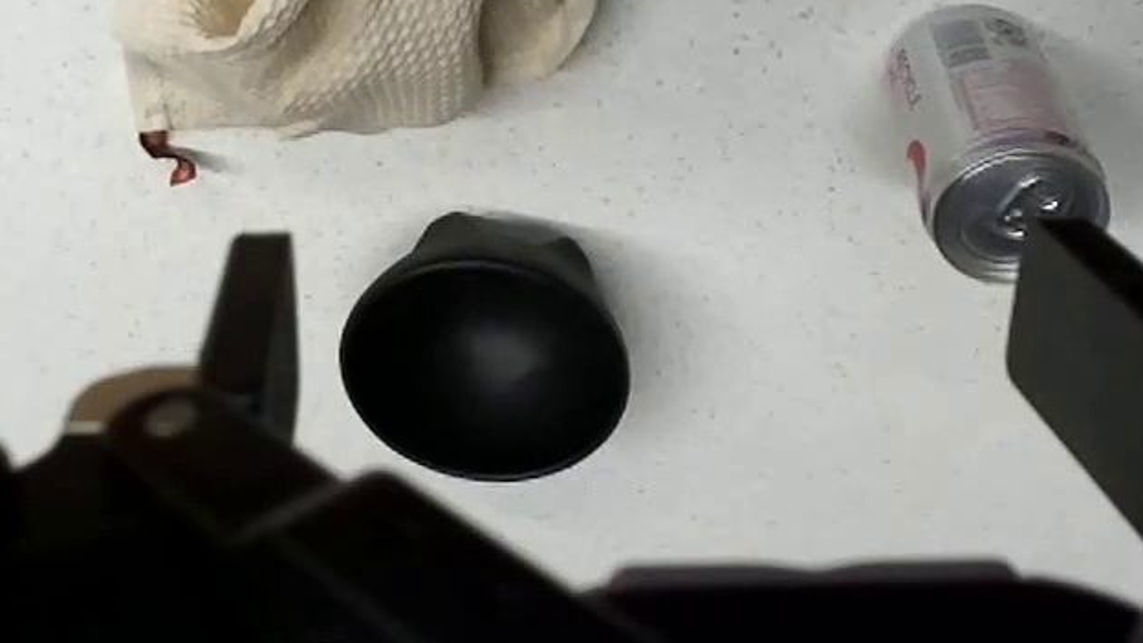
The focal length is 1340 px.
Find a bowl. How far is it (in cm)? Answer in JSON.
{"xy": [486, 370], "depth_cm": 59.4}
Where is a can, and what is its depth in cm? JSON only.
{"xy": [984, 118], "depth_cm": 44.2}
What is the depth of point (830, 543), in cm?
65.4
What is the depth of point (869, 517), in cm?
64.1
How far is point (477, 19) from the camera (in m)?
0.489
